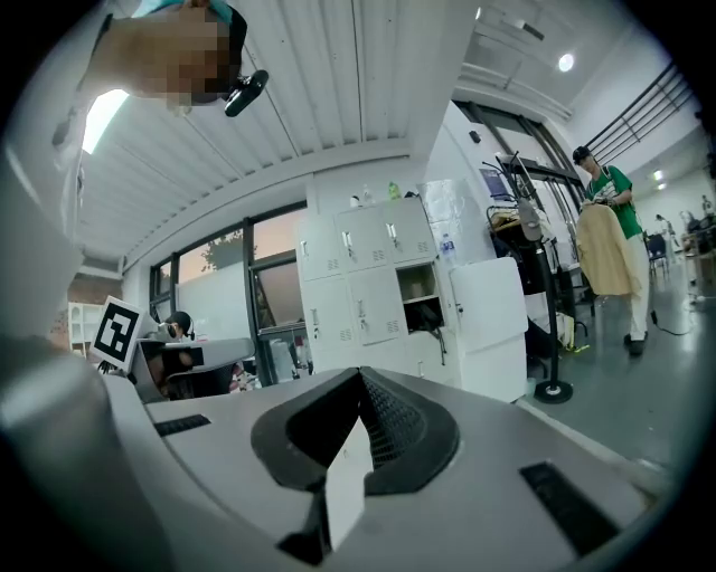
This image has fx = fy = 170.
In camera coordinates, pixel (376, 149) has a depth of 153.1 cm.
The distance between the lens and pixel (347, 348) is 96.7 cm.
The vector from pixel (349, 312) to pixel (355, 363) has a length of 31.1 cm.
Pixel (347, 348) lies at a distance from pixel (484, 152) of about 276.2 cm.
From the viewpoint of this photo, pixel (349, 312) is 99.3 cm away.
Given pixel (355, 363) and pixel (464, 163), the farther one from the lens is pixel (464, 163).
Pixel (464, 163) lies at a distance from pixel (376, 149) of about 105.8 cm.
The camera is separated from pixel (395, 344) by 95.2 cm.
